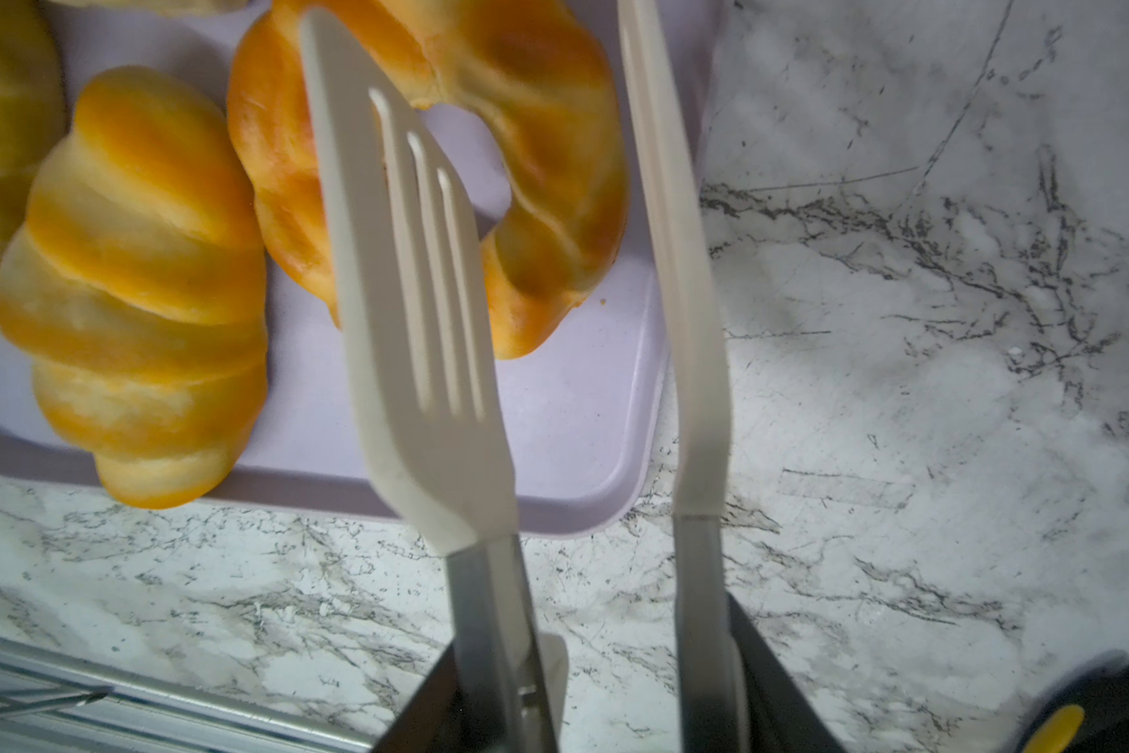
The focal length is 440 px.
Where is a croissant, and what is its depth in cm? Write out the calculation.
Location: (133, 267)
Edge pixels: (129, 67), (135, 505)
Size in the image = √((135 - 129)² + (505 - 67)²) = 438 px
Real size ≈ 12.8 cm
Depth = focal length × real size / size in the image = 440 × 12.8 / 438 = 12.9 cm
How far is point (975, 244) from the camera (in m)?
0.148
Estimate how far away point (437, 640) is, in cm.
22.0
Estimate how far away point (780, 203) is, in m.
0.143
